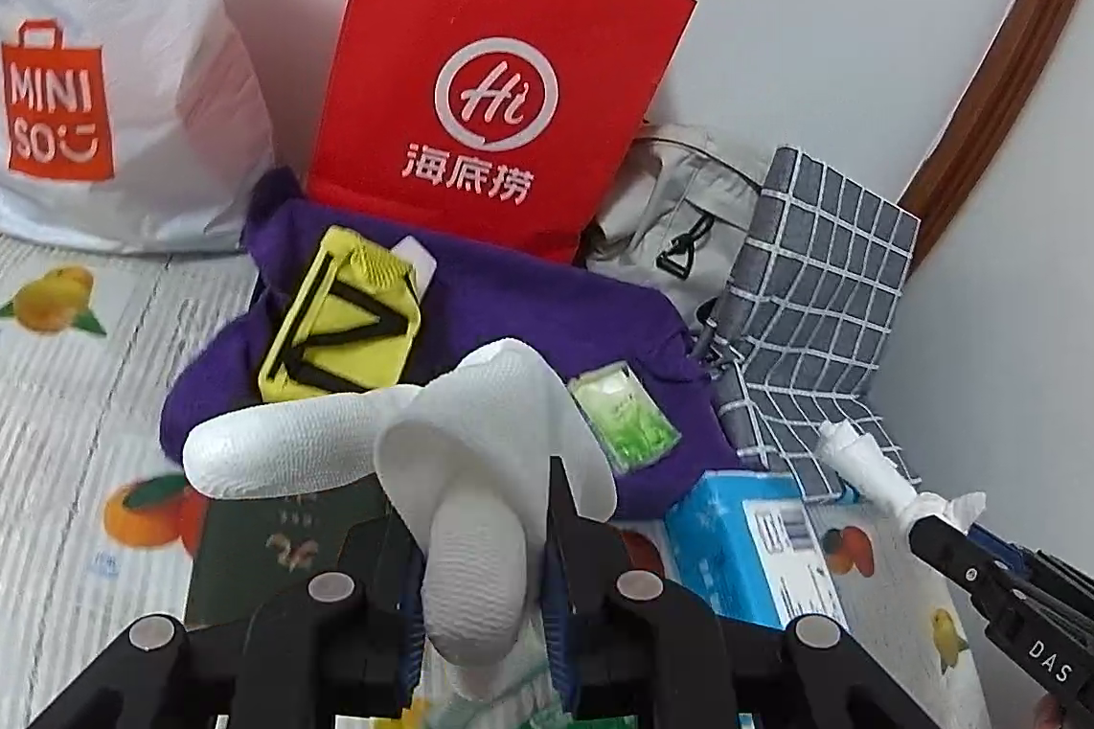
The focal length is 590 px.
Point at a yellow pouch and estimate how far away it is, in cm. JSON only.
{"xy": [349, 327], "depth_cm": 31.9}
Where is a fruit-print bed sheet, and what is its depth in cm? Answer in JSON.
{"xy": [3, 512], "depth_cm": 21.6}
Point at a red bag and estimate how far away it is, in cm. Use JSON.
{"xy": [498, 67], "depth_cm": 37.0}
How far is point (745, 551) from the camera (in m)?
0.299
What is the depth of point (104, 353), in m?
0.307
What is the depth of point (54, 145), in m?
0.270
